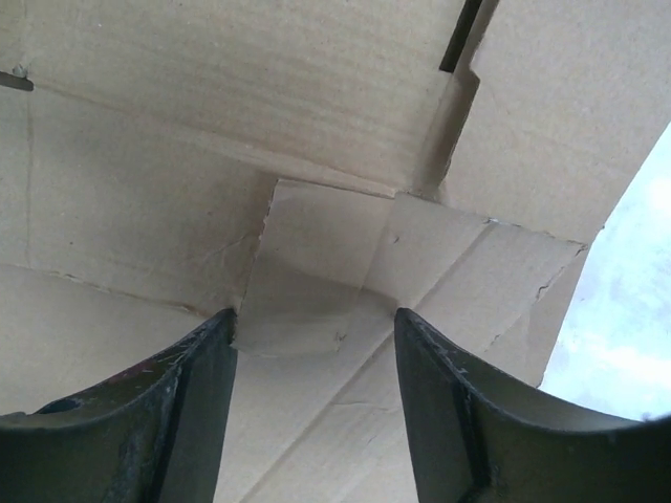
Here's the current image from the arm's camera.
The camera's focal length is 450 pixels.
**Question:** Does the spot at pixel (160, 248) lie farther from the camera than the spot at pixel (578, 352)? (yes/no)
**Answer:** no

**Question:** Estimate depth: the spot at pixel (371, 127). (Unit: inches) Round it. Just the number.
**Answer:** 5

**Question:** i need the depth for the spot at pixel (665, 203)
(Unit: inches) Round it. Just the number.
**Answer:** 7

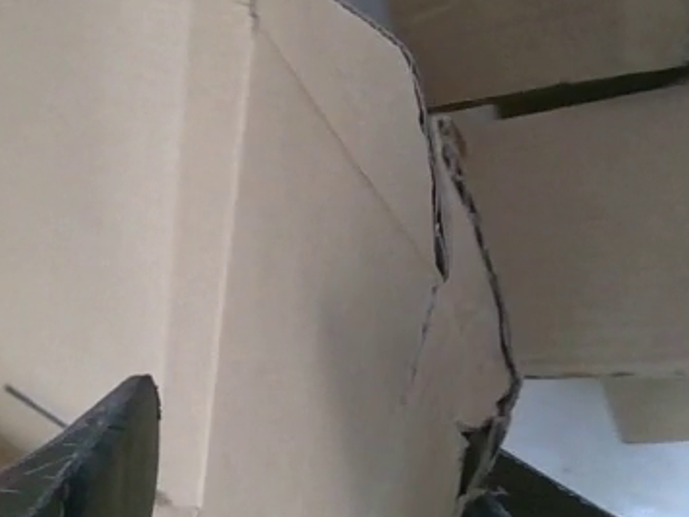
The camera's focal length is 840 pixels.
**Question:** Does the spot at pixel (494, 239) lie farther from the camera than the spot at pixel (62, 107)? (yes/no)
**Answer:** no

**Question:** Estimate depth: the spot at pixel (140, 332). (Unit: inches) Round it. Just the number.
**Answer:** 12

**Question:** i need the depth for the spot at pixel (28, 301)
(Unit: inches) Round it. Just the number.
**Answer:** 13

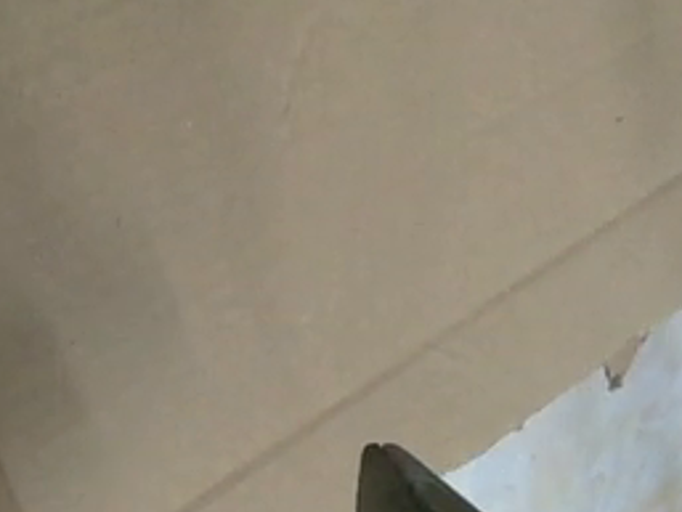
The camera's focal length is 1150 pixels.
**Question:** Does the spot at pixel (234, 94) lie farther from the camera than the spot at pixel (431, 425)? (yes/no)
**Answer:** no

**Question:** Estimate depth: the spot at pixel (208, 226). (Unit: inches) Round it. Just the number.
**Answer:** 8

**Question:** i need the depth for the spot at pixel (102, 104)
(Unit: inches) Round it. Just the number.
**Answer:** 7

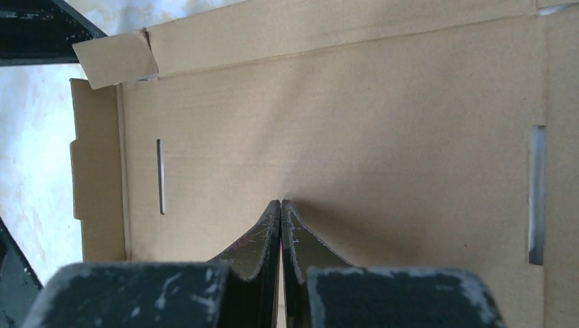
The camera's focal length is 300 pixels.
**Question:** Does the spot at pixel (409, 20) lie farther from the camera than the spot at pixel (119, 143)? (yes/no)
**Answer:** no

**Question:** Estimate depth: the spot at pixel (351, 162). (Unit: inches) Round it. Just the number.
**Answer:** 5

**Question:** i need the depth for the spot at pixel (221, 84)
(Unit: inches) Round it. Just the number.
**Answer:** 7

